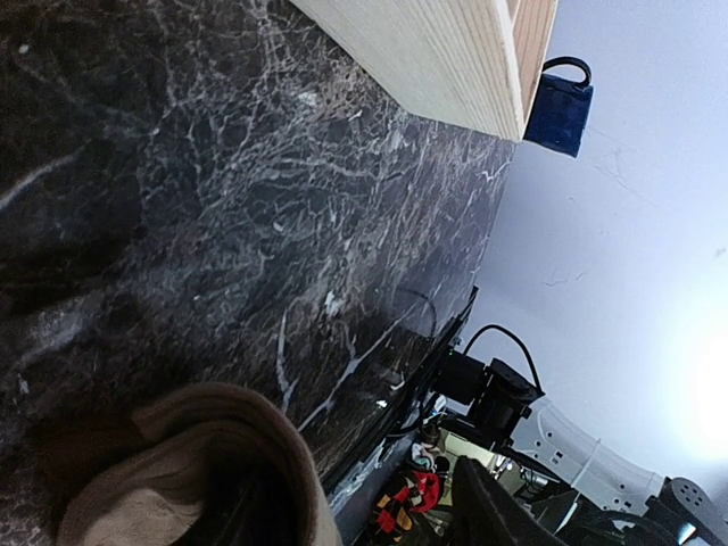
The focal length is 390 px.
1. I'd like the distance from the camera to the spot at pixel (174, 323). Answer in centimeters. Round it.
9
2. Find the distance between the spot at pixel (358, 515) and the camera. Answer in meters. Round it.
0.52
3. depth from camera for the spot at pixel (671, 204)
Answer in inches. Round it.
19
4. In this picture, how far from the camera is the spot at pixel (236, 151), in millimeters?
92
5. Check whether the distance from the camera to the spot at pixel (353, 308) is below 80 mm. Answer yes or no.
No
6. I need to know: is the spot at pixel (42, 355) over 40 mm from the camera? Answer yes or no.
Yes
